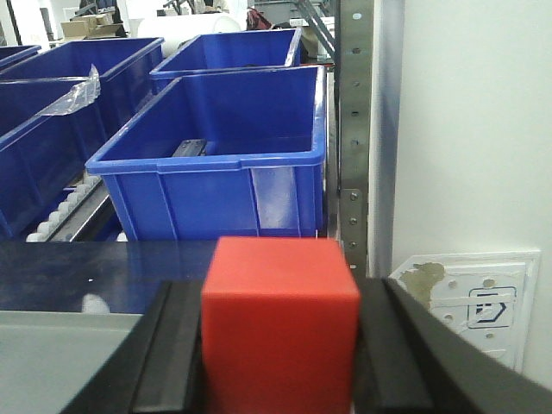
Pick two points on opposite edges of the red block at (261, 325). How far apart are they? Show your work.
True size ~ 3.1 cm
Opposite edges: (202, 325), (356, 325)
Apparent size = 356 - 202 = 154 px
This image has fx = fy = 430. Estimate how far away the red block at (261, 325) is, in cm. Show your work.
Depth = focal length * true size / apparent size = 430 * 3.1 / 154 = 8.7 cm
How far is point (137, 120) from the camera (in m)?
0.760
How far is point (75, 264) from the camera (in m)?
0.628
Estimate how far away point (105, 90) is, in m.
1.060
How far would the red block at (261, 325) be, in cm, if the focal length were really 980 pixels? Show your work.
Depth = focal length * true size / apparent size = 980 * 3.1 / 154 = 19.7 cm
